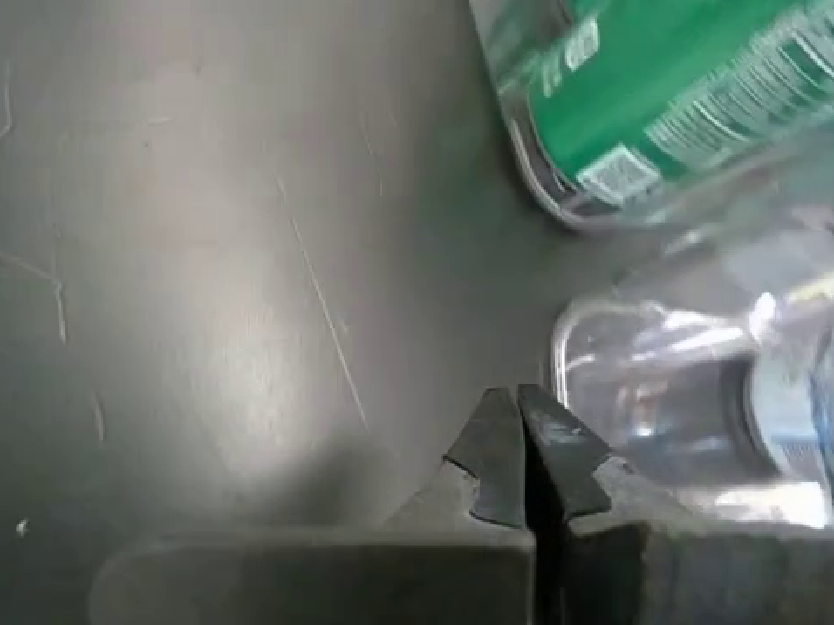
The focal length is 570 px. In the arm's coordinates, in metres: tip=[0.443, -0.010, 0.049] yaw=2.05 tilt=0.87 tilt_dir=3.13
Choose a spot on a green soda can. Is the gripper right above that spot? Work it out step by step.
Green soda can: at (669, 86)
Going straight down, the gripper lands at: (395, 445)
Offset right in the picture ≈ 0.050 m
Offset up in the picture ≈ 0.092 m
Picture right, in the arm's axes = (cos(yaw), sin(yaw)) = (cos(2.05), sin(2.05)) = (-0.461, 0.887)
Picture up, in the arm's axes = (-sin(yaw), cos(yaw)) = (-0.887, -0.461)
Move = offset right × picture right + offset up × picture up = 0.050 × (-0.461, 0.887) + 0.092 × (-0.887, -0.461) = (-0.105, 0.002) m
Target = tip + move = (0.443, -0.010) + (-0.105, 0.002) = (0.338, -0.008) m
Length of the move = √((-0.105)² + 0.002²) = 0.105 m
Lined up (within 0.02 m)? 0.105 ≥ 0.02, so no
